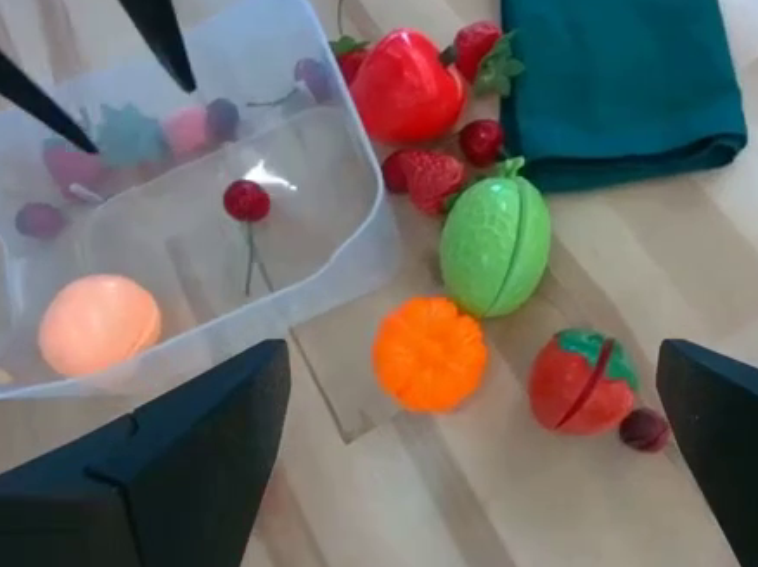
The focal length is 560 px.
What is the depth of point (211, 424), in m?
0.07
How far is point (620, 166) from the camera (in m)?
0.29
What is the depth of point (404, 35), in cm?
28.4
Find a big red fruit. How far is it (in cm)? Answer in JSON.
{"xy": [404, 85], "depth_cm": 28.0}
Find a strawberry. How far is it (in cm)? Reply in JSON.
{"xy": [582, 379], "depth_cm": 22.9}
